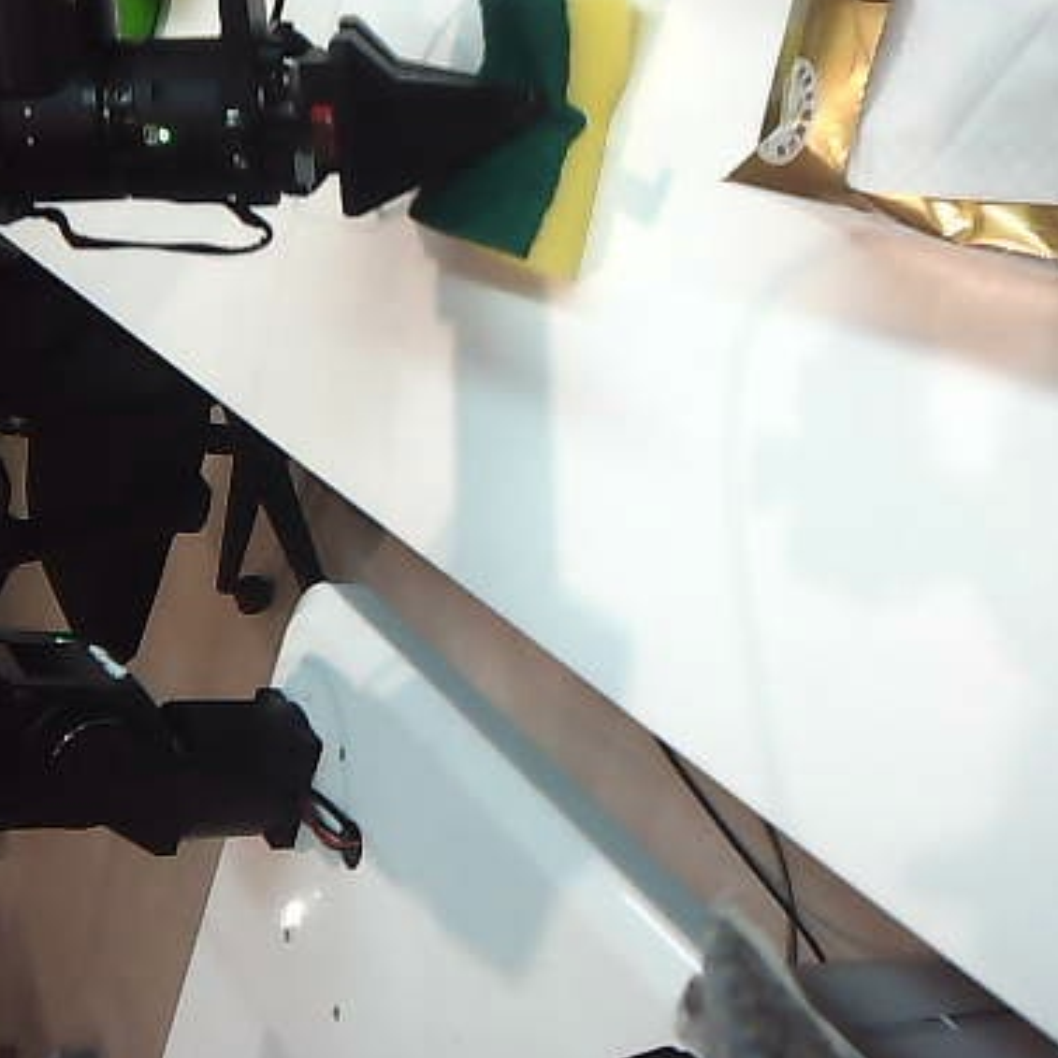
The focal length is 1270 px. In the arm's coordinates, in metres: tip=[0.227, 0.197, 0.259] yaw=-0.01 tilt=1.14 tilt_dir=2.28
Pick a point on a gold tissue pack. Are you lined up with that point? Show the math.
Gold tissue pack: at (826, 68)
Spot straight below the gripper: right of the picture
Offset right in the picture ≈ -0.085 m
Offset up in the picture ≈ 0.156 m
Picture right, in the arm's axes = (cos(yaw), sin(yaw)) = (cos(-0.01), sin(-0.01)) = (1.000, -0.010)
Picture up, in the arm's axes = (-sin(yaw), cos(yaw)) = (0.010, 1.000)
Move = offset right * picture right + offset up * picture up = -0.085 * (1.000, -0.010) + 0.156 * (0.010, 1.000) = (-0.083, 0.157) m
Goal = tip + move = (0.227, 0.197) + (-0.083, 0.157) = (0.144, 0.354) m
Distance to move = sqrt((-0.083)^2 + 0.157^2) = 0.178 m
Lined up (within 0.02 m)? 0.178 >= 0.02, so no
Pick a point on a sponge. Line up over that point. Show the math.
Sponge: at (557, 113)
Spot straight below the gripper: right of the picture
Offset right in the picture ≈ -0.246 m
Offset up in the picture ≈ 0.222 m
Picture right, in the arm's axes = (cos(yaw), sin(yaw)) = (cos(-0.01), sin(-0.01)) = (1.000, -0.010)
Picture up, in the arm's axes = (-sin(yaw), cos(yaw)) = (0.010, 1.000)
Move = offset right * picture right + offset up * picture up = -0.246 * (1.000, -0.010) + 0.222 * (0.010, 1.000) = (-0.244, 0.224) m
Goal = tip + move = (0.227, 0.197) + (-0.244, 0.224) = (-0.017, 0.421) m
Distance to move = sqrt((-0.244)^2 + 0.224^2) = 0.331 m
Lined up before the move (within 0.02 m)? 0.331 >= 0.02, so no
